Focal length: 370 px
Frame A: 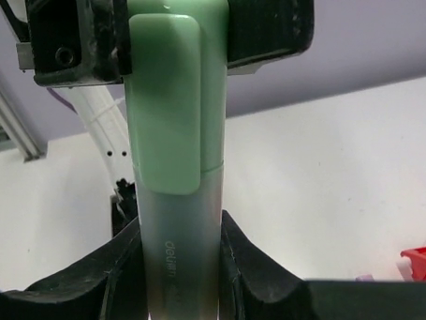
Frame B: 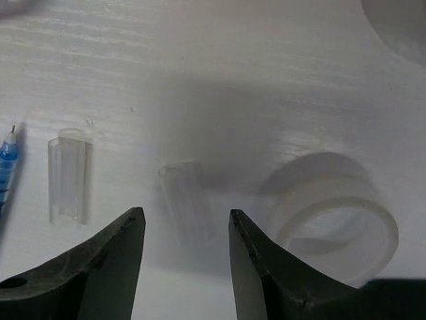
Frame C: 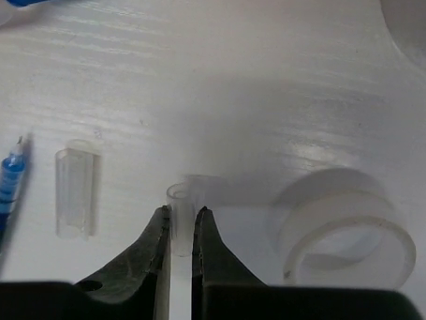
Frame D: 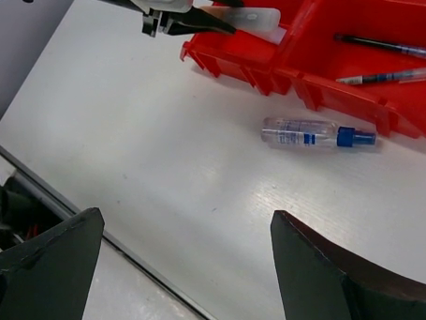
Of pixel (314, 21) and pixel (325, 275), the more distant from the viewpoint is pixel (314, 21).
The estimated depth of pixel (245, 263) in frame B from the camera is 98mm.
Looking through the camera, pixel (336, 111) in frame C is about 137mm away.
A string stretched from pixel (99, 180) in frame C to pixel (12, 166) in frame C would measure 35mm.
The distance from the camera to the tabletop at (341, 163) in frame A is 673mm.
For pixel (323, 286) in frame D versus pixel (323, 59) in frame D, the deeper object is pixel (323, 59) in frame D.
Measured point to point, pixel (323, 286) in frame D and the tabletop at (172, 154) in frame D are 456mm apart.
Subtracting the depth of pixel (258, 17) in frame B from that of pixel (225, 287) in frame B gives 57mm.
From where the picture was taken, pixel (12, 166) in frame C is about 147mm away.
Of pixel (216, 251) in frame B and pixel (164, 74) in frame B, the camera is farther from pixel (216, 251) in frame B.
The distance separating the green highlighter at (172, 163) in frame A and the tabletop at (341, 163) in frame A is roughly 629mm.
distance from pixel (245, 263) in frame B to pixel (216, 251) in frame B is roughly 81mm
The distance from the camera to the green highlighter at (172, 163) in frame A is 93mm.
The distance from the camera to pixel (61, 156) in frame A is 768mm.
